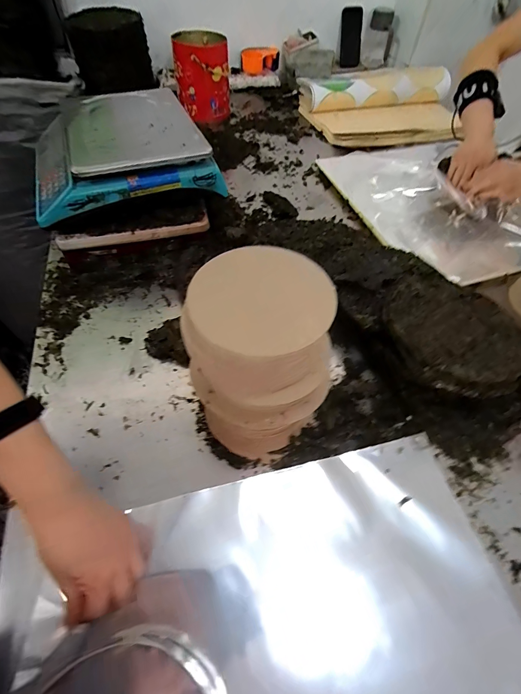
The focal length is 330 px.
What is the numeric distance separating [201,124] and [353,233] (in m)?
0.711

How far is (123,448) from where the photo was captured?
1.440 feet

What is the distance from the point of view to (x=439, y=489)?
0.416 metres

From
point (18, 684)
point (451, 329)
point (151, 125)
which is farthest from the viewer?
point (151, 125)

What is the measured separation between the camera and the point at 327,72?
1141 mm

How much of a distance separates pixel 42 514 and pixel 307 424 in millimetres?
309

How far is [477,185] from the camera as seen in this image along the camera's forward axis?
2.244 ft

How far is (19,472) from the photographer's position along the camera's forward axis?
0.975 feet

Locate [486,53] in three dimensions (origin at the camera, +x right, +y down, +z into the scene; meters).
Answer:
(0.527, -0.684, 0.771)

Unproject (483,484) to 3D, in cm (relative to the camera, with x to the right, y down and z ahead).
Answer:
(28.5, 17.7, 42.2)

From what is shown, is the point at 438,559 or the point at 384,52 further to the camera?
the point at 384,52

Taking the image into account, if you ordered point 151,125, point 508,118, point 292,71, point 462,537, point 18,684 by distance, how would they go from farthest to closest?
point 508,118, point 292,71, point 151,125, point 462,537, point 18,684

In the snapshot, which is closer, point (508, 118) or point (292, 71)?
point (292, 71)

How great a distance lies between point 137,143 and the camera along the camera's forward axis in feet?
1.936

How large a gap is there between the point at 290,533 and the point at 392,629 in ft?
0.441

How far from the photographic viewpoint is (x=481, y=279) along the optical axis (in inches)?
24.76

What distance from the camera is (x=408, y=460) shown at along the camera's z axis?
43.1cm

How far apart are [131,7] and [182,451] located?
1.261 m

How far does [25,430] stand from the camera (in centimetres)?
30.2

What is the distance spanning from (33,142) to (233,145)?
509 millimetres

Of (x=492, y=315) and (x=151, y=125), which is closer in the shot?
(x=492, y=315)

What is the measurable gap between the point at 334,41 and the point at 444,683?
6.109ft

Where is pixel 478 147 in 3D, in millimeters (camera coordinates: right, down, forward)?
(491, -449, 744)
